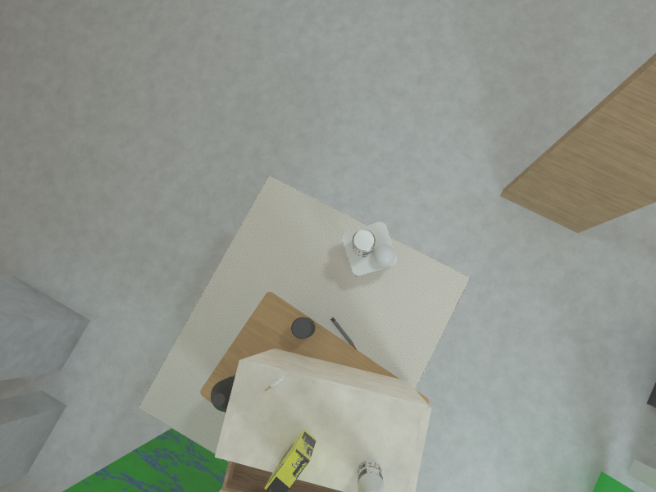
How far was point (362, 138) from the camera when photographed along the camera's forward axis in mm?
2545

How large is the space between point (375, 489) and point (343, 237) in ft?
2.49

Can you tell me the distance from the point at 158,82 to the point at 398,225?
5.083ft

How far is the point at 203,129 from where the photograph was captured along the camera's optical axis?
2605 millimetres

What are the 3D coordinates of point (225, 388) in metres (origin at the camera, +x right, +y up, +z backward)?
(-0.282, -0.392, -1.315)

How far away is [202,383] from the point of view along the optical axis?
5.192 feet

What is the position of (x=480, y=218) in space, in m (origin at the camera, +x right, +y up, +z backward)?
(0.779, 0.141, -2.443)

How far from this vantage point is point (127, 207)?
2559mm

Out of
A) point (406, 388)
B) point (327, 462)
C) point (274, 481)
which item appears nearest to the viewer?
point (274, 481)

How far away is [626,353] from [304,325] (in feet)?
5.72

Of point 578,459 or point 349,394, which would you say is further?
point 578,459

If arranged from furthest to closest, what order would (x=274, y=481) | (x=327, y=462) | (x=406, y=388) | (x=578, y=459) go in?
(x=578, y=459) → (x=406, y=388) → (x=327, y=462) → (x=274, y=481)

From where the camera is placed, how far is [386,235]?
1485 millimetres

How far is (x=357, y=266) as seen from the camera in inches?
58.09

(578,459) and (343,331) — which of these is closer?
(343,331)

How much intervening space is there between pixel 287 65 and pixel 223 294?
154.8 centimetres

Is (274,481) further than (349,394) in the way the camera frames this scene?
No

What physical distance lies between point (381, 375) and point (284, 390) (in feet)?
1.68

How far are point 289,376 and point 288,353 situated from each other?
16.62 inches

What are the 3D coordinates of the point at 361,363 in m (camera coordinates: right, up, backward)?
(0.109, -0.386, -1.563)

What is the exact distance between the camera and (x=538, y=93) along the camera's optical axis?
252.9 centimetres

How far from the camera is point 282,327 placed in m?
1.60

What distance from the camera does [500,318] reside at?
2.36m
